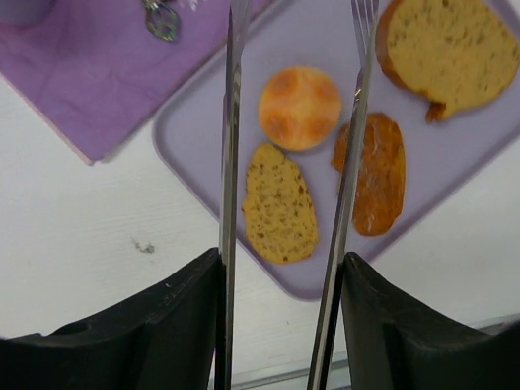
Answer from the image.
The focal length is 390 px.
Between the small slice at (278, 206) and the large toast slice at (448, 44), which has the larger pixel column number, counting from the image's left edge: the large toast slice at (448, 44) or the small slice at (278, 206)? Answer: The large toast slice
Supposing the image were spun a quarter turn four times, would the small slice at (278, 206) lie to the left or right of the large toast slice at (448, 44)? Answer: Left
